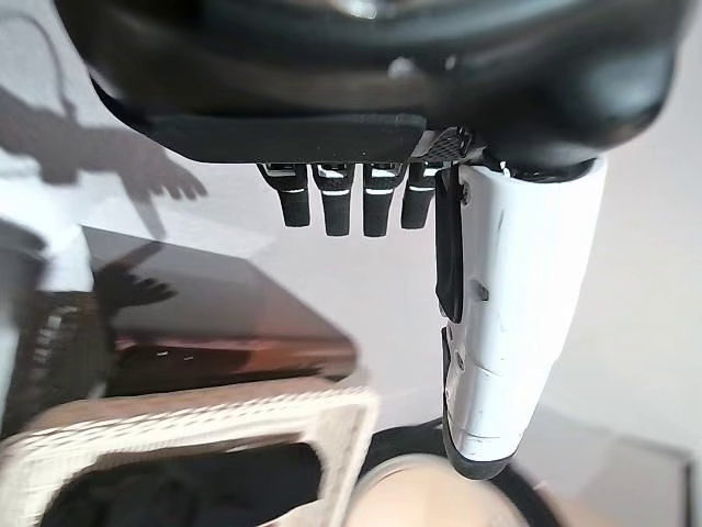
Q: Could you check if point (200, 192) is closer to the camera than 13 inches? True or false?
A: false
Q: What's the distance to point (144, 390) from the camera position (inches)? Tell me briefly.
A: 11.1 inches or so.
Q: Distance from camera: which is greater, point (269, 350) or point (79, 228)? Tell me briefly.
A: Farther: point (79, 228)
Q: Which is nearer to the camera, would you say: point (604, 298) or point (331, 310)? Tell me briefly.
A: Point (331, 310).
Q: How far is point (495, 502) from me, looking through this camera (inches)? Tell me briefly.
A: Close to 21.2 inches.
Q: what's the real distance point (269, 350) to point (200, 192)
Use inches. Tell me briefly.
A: About 14.4 inches apart.
